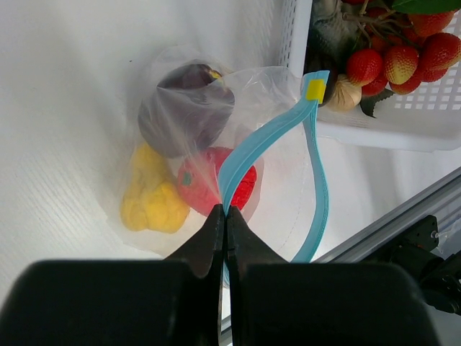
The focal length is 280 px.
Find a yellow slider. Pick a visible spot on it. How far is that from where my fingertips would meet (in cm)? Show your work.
Where the fingertips would meet: at (228, 212), depth ~ 14.9 cm
Yellow slider: at (315, 90), depth ~ 15.3 cm
Forward = object depth - fingertip depth = 15.3 - 14.9 = 0.4 cm
Right of the fingertips ~ 4.8 cm
Down from the fingertips ~ -6.6 cm
Total distance = sqrt(forward**2 + right**2 + down**2) = sqrt(0.4**2 + 4.8**2 + (-6.6)**2) = 8.2 cm
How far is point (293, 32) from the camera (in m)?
0.235
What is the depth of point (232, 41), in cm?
31.1
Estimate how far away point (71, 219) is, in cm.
28.9
